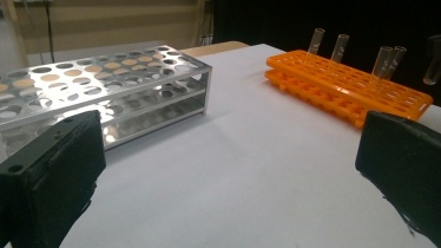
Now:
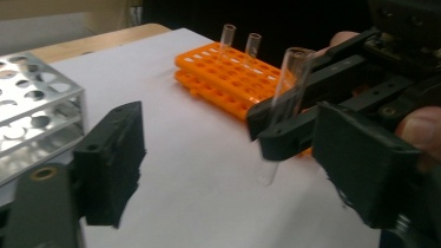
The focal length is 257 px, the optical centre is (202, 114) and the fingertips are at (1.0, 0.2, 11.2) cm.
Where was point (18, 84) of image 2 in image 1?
[166, 62]
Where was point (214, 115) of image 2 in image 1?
[301, 105]
